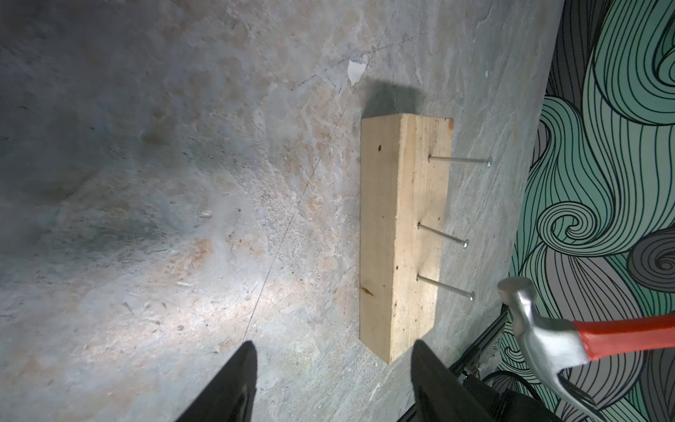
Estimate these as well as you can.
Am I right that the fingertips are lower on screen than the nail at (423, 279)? yes
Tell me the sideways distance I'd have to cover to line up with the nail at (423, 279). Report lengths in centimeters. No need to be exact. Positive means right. +8
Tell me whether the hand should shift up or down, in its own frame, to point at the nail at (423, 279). down
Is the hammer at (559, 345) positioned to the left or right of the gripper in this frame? right
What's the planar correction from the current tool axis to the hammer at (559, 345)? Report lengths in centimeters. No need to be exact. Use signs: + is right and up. (+16, -7)
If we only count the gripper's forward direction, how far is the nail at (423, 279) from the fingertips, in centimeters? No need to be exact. 10
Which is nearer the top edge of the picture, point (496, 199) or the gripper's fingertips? point (496, 199)
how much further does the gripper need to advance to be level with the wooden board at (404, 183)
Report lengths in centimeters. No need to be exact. 11
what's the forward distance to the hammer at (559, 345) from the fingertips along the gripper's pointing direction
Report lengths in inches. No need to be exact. 2
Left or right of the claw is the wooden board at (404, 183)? right
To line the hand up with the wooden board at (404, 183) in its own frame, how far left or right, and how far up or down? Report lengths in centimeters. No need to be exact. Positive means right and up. (+5, +3)
